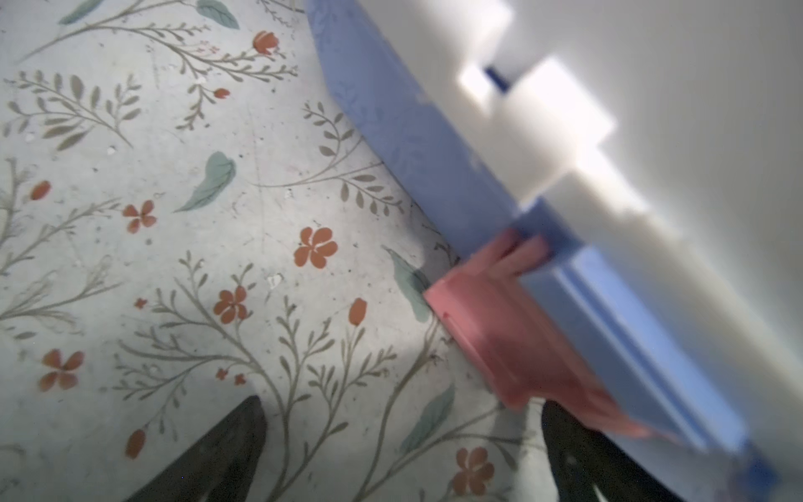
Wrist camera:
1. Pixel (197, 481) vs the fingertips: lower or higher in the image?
lower
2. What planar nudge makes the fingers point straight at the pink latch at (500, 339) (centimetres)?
right: 3.4 / up: 2.1
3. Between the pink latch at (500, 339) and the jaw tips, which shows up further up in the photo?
the pink latch at (500, 339)
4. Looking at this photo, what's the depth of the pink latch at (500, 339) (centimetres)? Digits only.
9.4
